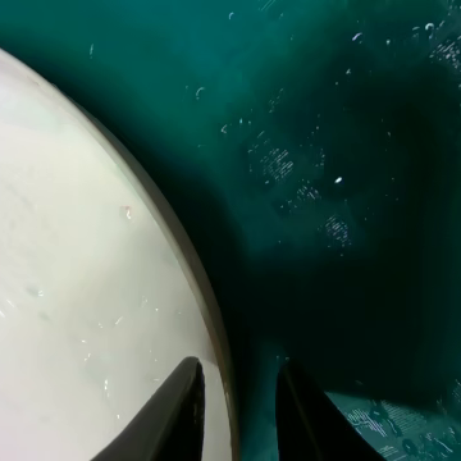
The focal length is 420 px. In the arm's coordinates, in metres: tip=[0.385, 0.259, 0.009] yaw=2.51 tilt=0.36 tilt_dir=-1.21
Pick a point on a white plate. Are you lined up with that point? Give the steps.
White plate: at (46, 287)
Where the gripper would land: (251, 356)
Error right in the picture ≈ -0.060 m
Error up in the picture ≈ 0.012 m
Picture right, in the arm's axes = (cos(yaw), sin(yaw)) = (cos(2.51), sin(2.51)) = (-0.807, 0.590)
Picture up, in the arm's axes = (-sin(yaw), cos(yaw)) = (-0.590, -0.807)
Move = error right · picture right + error up · picture up = -0.060 · (-0.807, 0.590) + 0.012 · (-0.590, -0.807) = (0.041, -0.045) m
New position = tip + move = (0.385, 0.259) + (0.041, -0.045) = (0.426, 0.214) m
Length of the move = √(0.041² + (-0.045)²) = 0.061 m
Lined up (within 0.02 m)? 0.061 ≥ 0.02, so no
